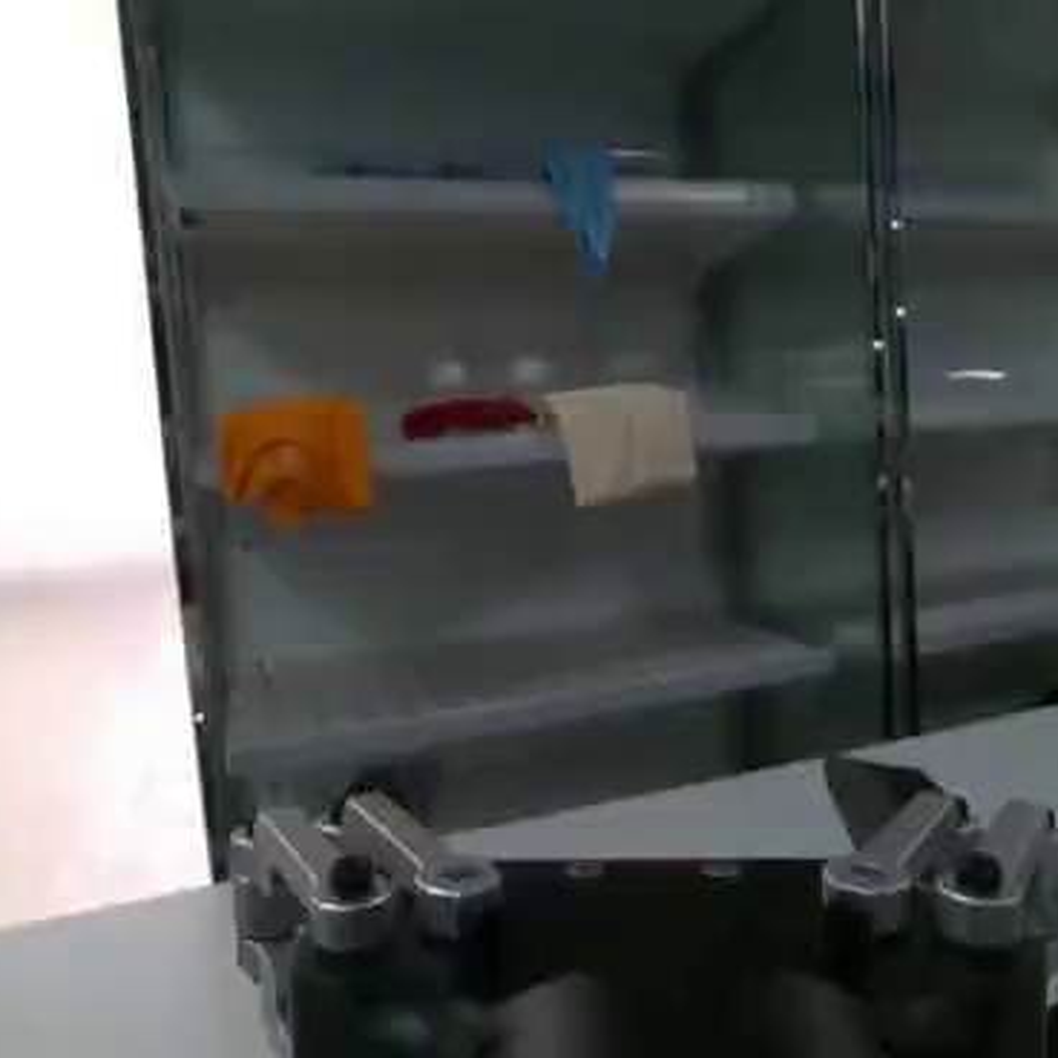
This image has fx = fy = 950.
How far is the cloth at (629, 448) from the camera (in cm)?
132.5
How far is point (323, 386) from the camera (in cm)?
156.2
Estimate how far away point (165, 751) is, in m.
1.697
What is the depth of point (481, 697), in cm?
132.3
